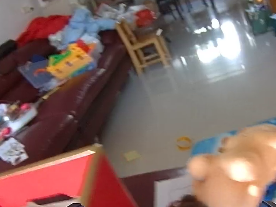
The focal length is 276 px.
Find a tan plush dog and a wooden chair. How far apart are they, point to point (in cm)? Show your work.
Tan plush dog: at (246, 162), depth ≈ 35.4 cm
Wooden chair: at (143, 44), depth ≈ 261.6 cm
Gap across the image ≈ 105.7 cm
Depth gap = 261.6 - 35.4 = 226.2 cm
Distance = √(gap across the image² + depth gap²) = √(105.7² + 226.2²) = 249.7 cm
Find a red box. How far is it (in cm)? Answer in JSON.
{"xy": [110, 202], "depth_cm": 31.9}
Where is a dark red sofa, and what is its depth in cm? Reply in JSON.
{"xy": [58, 127], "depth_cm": 140.3}
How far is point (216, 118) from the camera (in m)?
1.646
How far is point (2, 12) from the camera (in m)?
2.139
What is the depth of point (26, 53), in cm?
210.6
